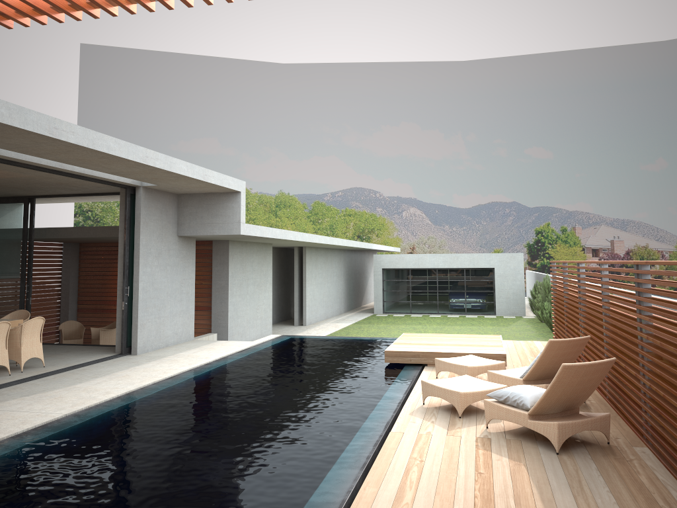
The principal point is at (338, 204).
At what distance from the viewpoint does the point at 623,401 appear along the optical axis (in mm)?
6437

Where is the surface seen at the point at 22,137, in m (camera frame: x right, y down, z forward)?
(-3.79, -0.81, 7.02)

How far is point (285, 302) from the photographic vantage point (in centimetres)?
2421

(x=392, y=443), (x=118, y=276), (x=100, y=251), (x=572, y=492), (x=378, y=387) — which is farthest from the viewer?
(x=100, y=251)

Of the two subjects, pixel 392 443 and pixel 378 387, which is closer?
pixel 392 443

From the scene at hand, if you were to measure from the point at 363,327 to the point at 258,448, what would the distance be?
1633 centimetres

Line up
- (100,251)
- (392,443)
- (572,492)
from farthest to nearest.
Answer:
1. (100,251)
2. (392,443)
3. (572,492)

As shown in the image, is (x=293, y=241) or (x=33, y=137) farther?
(x=293, y=241)

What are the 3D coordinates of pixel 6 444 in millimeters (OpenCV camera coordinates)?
(-3252, 2352, 5730)

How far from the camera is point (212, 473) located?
16.1 feet

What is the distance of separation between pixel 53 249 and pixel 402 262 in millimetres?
15509

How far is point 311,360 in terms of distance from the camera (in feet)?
34.6

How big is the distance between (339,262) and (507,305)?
780 cm

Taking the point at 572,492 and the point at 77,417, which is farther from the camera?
the point at 77,417

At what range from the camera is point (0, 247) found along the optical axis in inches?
516

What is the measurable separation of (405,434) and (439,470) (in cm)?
104

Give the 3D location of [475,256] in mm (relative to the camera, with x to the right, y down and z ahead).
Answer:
(6206, 2334, 26560)

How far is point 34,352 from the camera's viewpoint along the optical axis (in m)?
9.66

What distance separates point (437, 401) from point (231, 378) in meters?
3.33

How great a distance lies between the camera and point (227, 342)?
12.8m

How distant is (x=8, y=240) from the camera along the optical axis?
515 inches

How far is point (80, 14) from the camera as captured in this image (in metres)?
3.19

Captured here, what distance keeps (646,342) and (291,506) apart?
3623 millimetres
